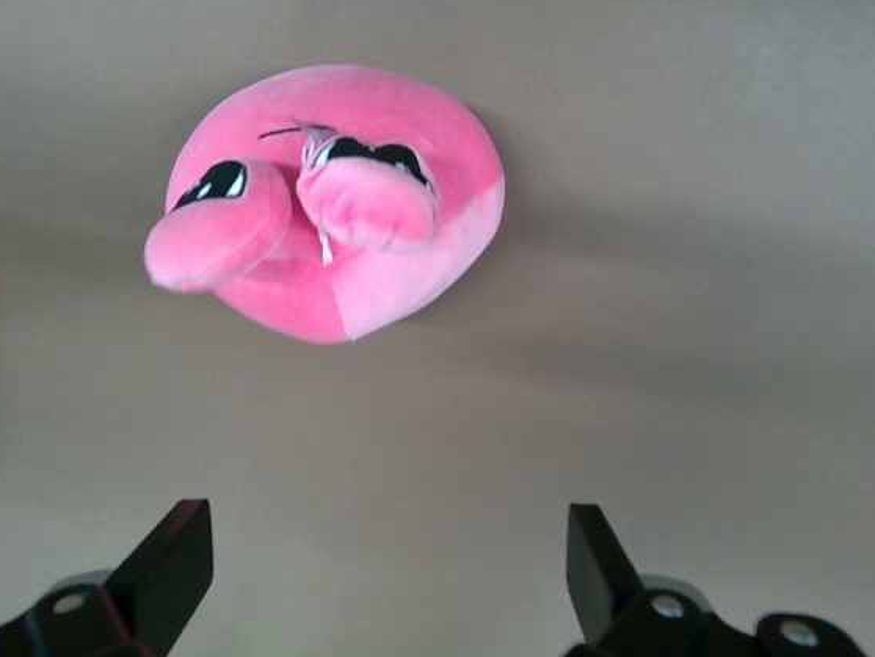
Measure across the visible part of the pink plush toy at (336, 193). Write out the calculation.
Real span ≈ 14.5 cm
Edges: (285, 333), (381, 71)
Span in the image = √((381 − 285)² + (333 − 71)²) = 279 px
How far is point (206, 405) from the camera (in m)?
0.469
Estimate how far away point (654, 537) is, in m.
0.512
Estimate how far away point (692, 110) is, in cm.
38.8
